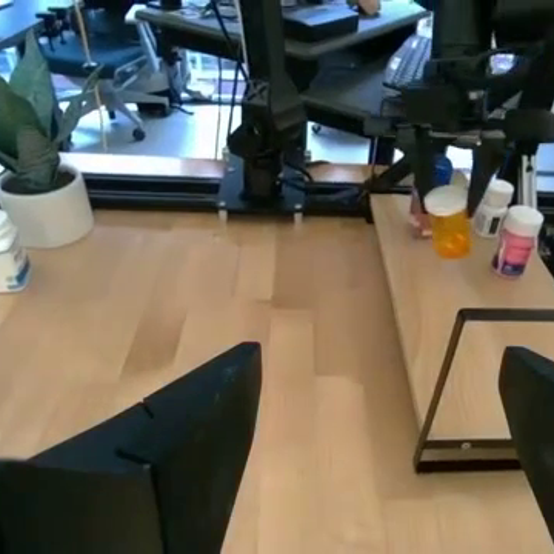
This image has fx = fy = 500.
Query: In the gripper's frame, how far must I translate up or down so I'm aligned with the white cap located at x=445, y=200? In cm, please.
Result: down: 4.6
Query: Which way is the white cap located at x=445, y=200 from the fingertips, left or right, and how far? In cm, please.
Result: right: 10.2
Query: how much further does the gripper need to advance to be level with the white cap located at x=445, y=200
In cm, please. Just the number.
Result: 43.1
